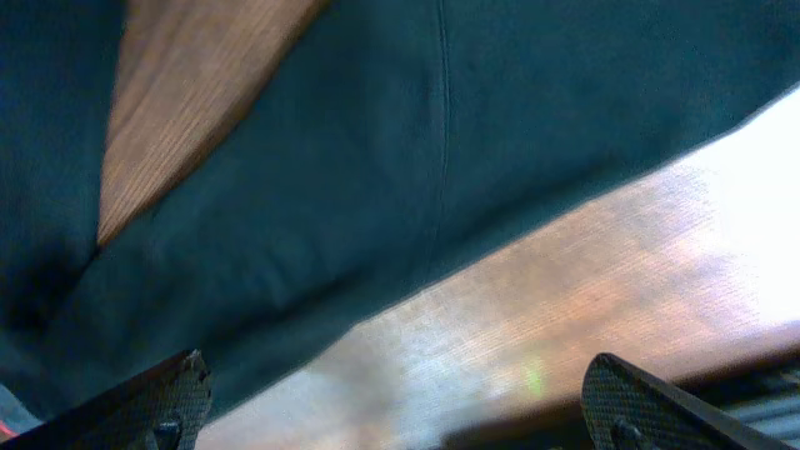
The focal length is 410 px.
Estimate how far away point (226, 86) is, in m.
0.201
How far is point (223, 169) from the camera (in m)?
0.227
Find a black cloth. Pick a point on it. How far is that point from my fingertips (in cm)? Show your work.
Where the fingertips would meet: pixel (395, 372), depth ≈ 9.5 cm
Black cloth: pixel (454, 114), depth ≈ 18.0 cm
Forward = object depth - fingertip depth = 18.0 - 9.5 = 8.5 cm
Right of the fingertips ≈ 2.6 cm
Down from the fingertips ≈ -8.3 cm
Straight-line distance = √(forward² + right² + down²) = √(8.5² + 2.6² + (-8.3)²) = 12.2 cm
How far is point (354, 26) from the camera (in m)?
0.171
